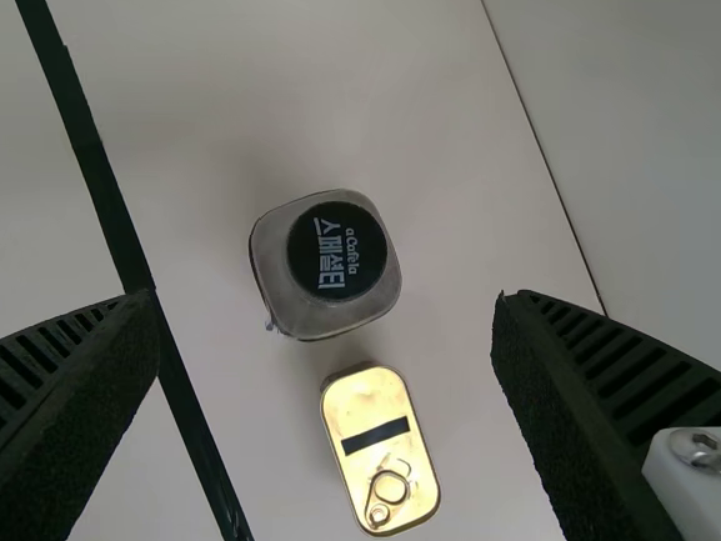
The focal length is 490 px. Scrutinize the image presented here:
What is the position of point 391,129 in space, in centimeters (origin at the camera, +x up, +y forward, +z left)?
(10.4, 36.4, -2.3)

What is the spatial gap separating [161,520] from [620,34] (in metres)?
0.415

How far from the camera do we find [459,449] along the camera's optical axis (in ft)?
1.156

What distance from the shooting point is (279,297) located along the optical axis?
21.8 cm

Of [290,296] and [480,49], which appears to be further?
[480,49]

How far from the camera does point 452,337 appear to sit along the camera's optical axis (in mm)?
358

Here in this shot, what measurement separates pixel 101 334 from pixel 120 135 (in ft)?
0.938

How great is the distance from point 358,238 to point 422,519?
20.1 centimetres

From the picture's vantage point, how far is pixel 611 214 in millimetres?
344

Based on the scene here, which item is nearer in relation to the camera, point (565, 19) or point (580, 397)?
point (580, 397)

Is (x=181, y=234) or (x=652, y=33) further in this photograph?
(x=181, y=234)

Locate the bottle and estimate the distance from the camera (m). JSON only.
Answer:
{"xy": [323, 268], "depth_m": 0.184}

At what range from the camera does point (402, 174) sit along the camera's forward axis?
1.190 feet

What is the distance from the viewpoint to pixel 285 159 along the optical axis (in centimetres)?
35.1

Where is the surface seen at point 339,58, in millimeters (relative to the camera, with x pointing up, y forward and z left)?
(157, 363, 16)

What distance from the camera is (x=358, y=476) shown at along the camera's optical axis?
297mm

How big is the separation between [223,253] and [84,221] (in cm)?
9.4

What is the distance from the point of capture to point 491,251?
1.207ft
